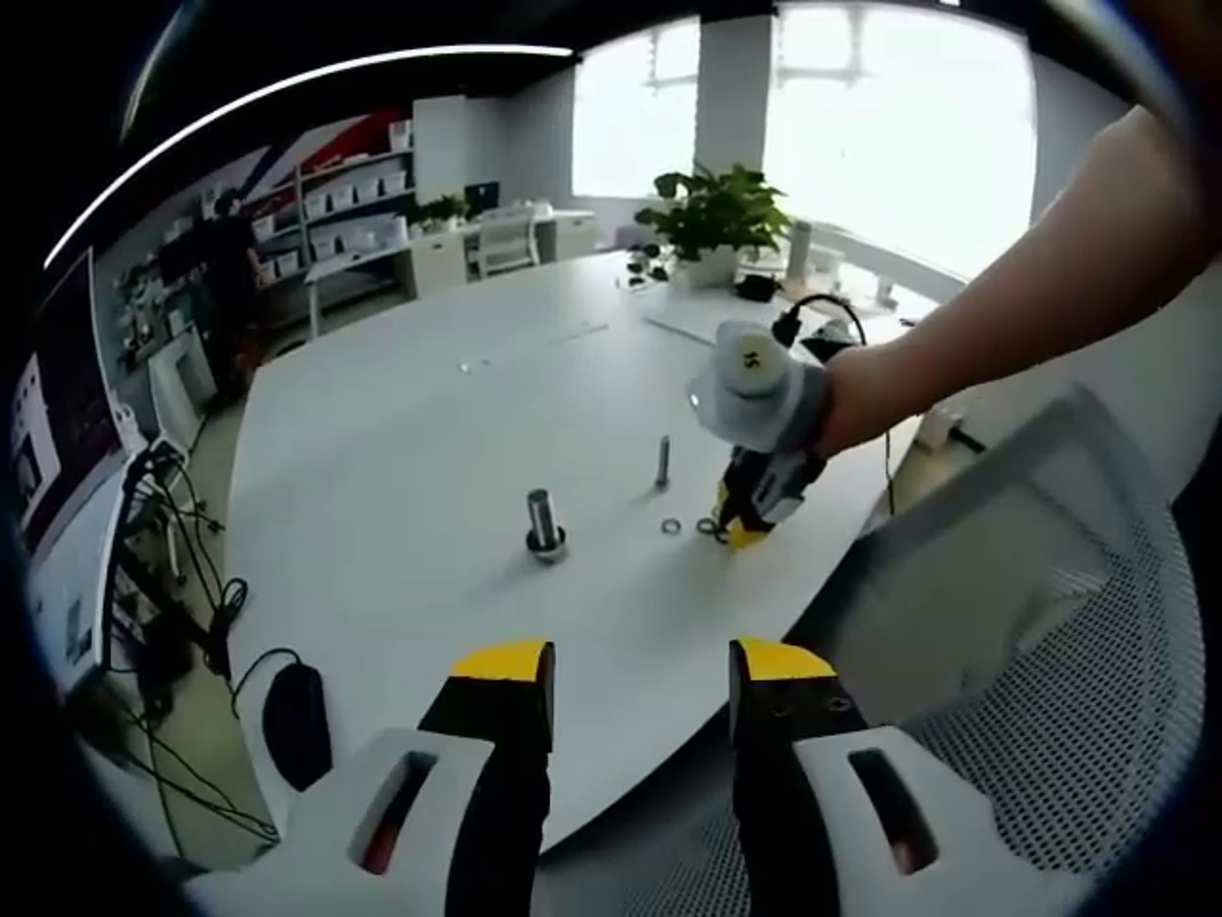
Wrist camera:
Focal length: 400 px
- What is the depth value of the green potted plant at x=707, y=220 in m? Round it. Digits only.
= 0.89
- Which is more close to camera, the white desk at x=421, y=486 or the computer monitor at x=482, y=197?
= white desk
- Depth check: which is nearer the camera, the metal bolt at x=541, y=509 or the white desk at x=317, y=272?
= metal bolt
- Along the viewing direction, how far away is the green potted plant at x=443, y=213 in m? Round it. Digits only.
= 2.77
